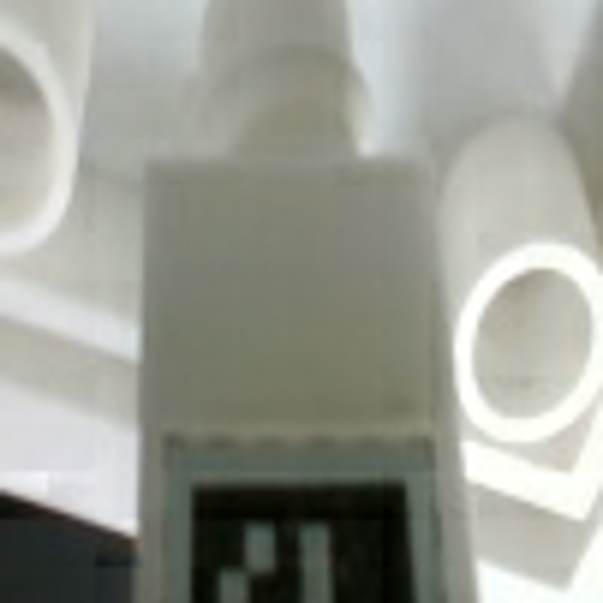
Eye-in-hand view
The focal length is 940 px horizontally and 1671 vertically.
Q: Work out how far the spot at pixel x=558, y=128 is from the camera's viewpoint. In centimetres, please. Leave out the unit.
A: 21.4
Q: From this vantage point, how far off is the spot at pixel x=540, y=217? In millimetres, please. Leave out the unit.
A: 200
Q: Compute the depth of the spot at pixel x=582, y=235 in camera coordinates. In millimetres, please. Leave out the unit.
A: 201
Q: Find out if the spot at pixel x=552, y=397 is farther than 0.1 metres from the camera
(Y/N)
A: Y
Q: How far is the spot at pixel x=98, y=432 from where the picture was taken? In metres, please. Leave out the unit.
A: 0.209
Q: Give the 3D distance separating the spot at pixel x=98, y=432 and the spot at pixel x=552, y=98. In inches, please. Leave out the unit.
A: 4.3
